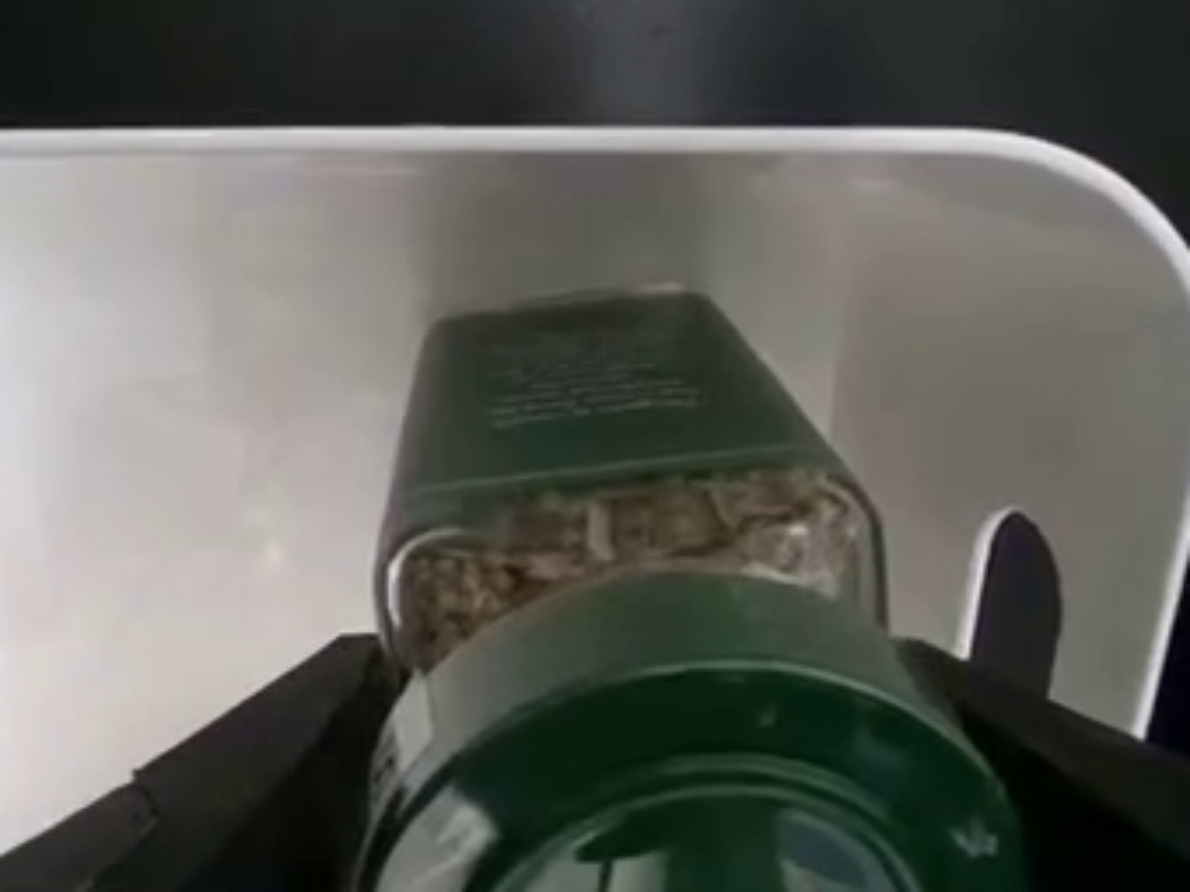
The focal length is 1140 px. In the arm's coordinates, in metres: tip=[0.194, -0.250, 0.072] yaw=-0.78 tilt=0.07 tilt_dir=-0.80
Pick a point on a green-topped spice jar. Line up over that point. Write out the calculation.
Green-topped spice jar: pixel (645, 802)
Spot straight below the gripper: (647, 686)
Offset right in the picture ≈ -0.007 m
Offset up in the picture ≈ 0.014 m (measured parallel to the ground, though from here the point appears below the landing spot)
Picture right, in the arm's axes = (cos(yaw), sin(yaw)) = (cos(-0.78), sin(-0.78)) = (0.711, -0.703)
Picture up, in the arm's axes = (-sin(yaw), cos(yaw)) = (0.703, 0.711)
Move = offset right × picture right + offset up × picture up = -0.007 × (0.711, -0.703) + 0.014 × (0.703, 0.711) = (0.005, 0.015) m
Target = tip + move = (0.194, -0.250) + (0.005, 0.015) = (0.199, -0.235) m
Length of the move = √(0.005² + 0.015²) = 0.016 m
Lined up already (within 0.02 m)? 0.016 < 0.02, so yes
